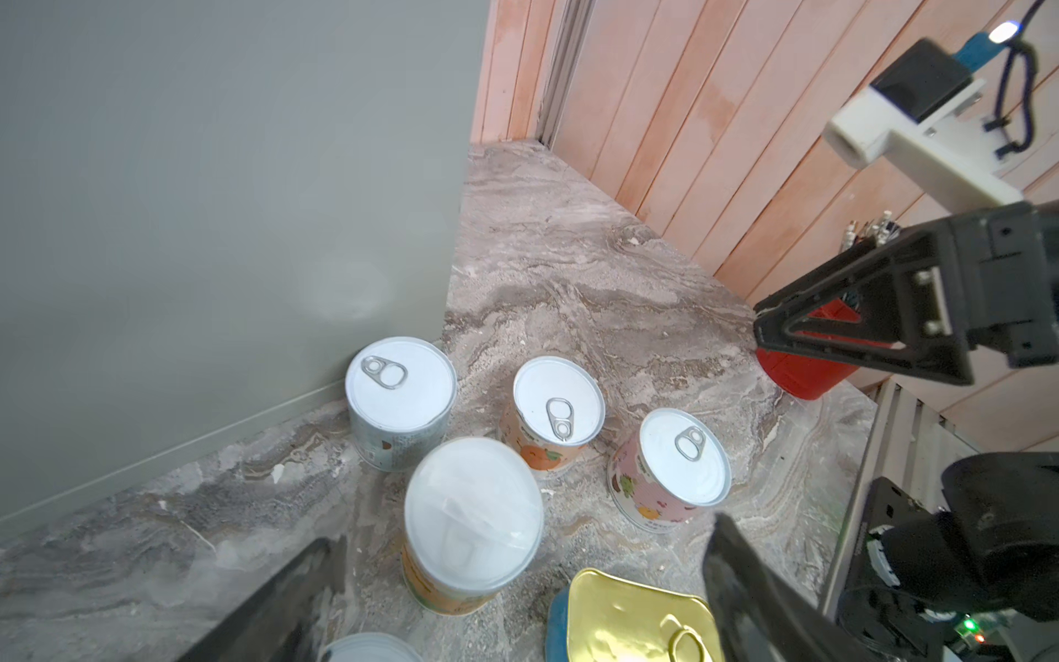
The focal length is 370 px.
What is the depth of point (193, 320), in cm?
19.1
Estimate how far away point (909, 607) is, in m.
0.318
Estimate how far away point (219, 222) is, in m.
0.169
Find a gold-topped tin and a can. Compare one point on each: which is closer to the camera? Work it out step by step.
Gold-topped tin: at (626, 619), depth ~ 21.9 cm
Can: at (399, 375), depth ~ 26.7 cm
Depths: 21.9 < 26.7
Answer: gold-topped tin
